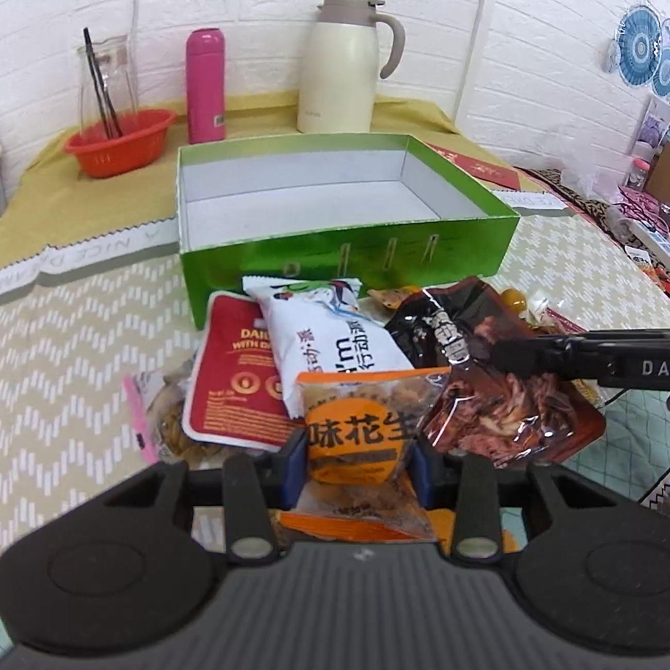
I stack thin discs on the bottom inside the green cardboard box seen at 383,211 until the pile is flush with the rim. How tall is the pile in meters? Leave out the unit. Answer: 0.068
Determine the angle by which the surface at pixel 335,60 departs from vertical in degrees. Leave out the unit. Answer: 7
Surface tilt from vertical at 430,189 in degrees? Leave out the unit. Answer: 2
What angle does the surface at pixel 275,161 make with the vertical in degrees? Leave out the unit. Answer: 2
